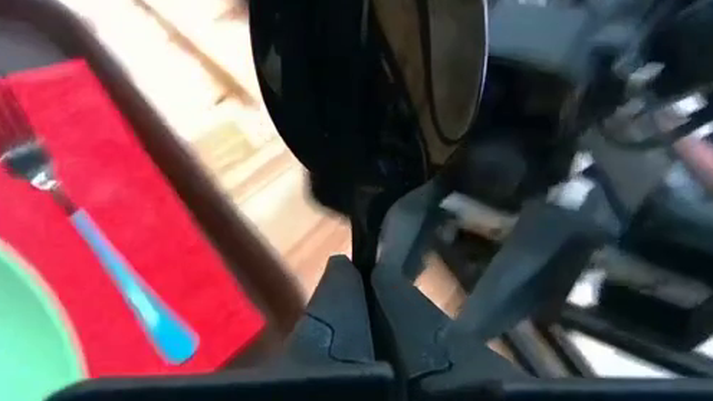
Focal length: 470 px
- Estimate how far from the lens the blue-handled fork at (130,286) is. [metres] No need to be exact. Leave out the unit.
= 0.28
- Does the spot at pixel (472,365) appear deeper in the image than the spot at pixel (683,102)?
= no
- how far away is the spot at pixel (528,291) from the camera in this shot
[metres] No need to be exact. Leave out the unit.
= 0.17
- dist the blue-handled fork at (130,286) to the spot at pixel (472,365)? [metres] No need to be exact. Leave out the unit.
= 0.27
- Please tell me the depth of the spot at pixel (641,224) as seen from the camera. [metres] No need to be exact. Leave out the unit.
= 0.18
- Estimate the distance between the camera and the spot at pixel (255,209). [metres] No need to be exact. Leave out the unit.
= 0.37
